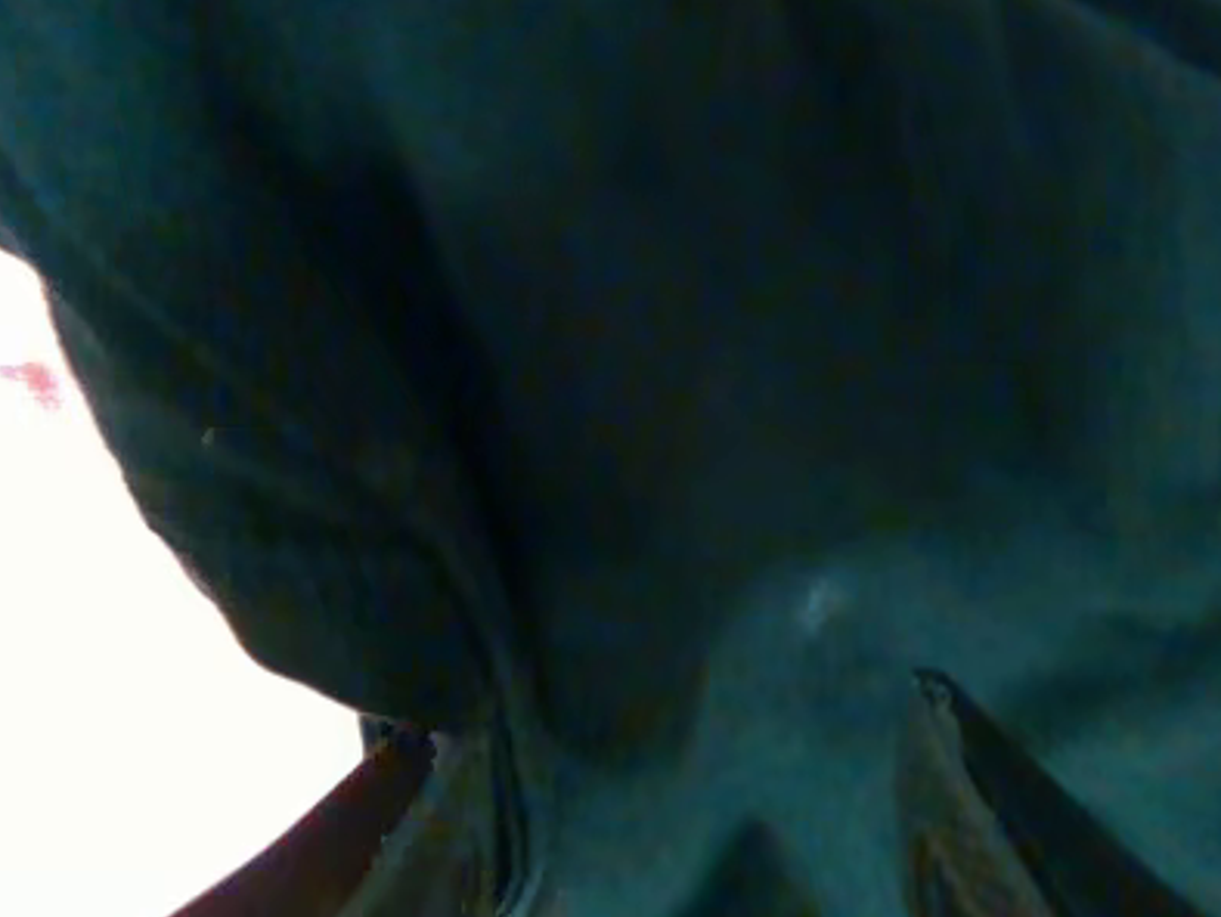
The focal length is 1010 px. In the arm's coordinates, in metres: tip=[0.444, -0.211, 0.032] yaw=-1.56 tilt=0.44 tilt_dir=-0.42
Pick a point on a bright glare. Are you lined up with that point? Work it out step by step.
Bright glare: pixel (17, 754)
Where the gripper would land: (652, 652)
Offset right in the picture ≈ -0.077 m
Offset up in the picture ≈ -0.012 m
Picture right, in the arm's axes = (cos(yaw), sin(yaw)) = (cos(-1.56), sin(-1.56)) = (0.011, -1.000)
Picture up, in the arm's axes = (-sin(yaw), cos(yaw)) = (1.000, 0.011)
Move = offset right · picture right + offset up · picture up = -0.077 · (0.011, -1.000) + (-0.012) · (1.000, 0.011) = (-0.013, 0.077) m
Goal = tip + move = (0.444, -0.211) + (-0.013, 0.077) = (0.431, -0.134) m
Distance to move = √((-0.013)² + 0.077²) = 0.078 m
Lined up (within 0.02 m)? 0.078 ≥ 0.02, so no
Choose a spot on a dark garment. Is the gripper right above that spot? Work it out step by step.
Dark garment: pixel (804, 264)
Where the gripper would land: (652, 652)
Offset right in the picture ≈ 0.020 m
Offset up in the picture ≈ 0.049 m
Picture right, in the arm's axes = (cos(yaw), sin(yaw)) = (cos(-1.56), sin(-1.56)) = (0.011, -1.000)
Picture up, in the arm's axes = (-sin(yaw), cos(yaw)) = (1.000, 0.011)
Move = offset right · picture right + offset up · picture up = 0.020 · (0.011, -1.000) + 0.049 · (1.000, 0.011) = (0.049, -0.019) m
Goal = tip + move = (0.444, -0.211) + (0.049, -0.019) = (0.493, -0.230) m
Distance to move = √(0.049² + (-0.019)²) = 0.053 m
Lined up (within 0.02 m)? 0.053 ≥ 0.02, so no
